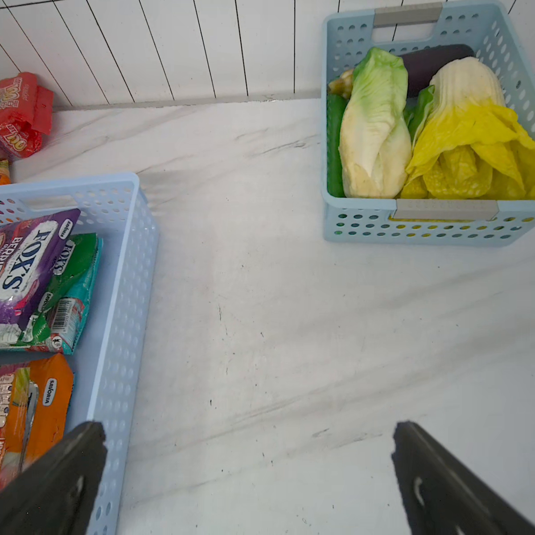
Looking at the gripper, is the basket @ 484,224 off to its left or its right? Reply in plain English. Right, as far as I can tell.
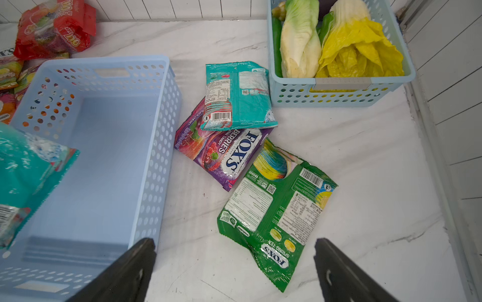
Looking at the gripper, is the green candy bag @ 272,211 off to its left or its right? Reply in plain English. Right, as far as I can tell.
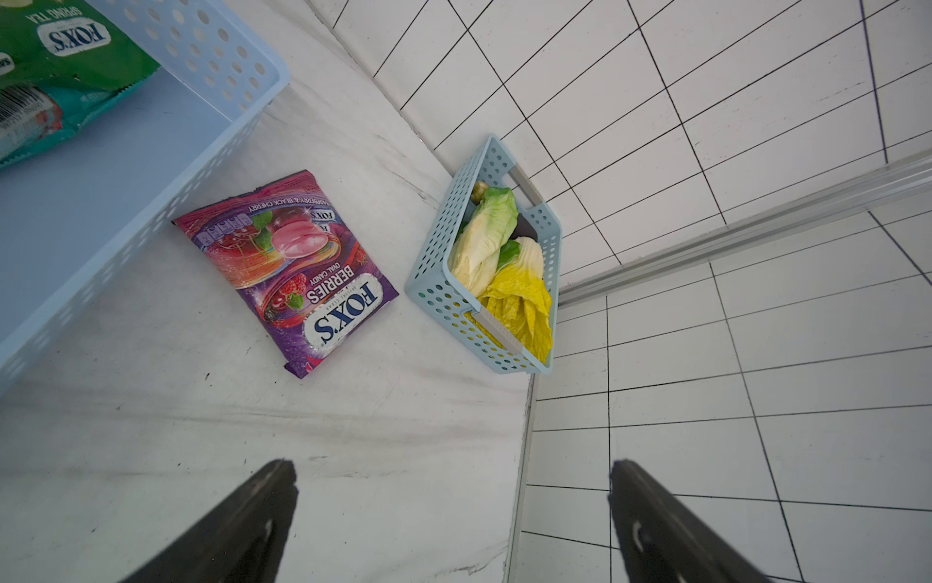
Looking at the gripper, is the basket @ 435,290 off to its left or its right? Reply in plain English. Left, as far as I can tell.
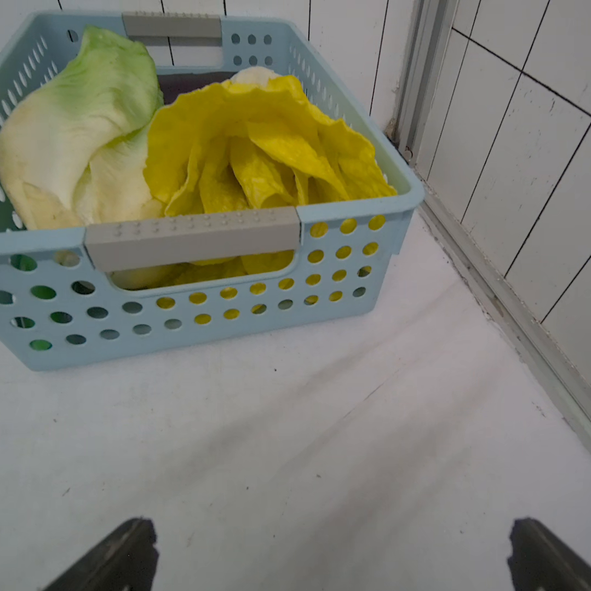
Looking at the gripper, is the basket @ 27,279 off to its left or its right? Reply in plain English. Left, as far as I can tell.
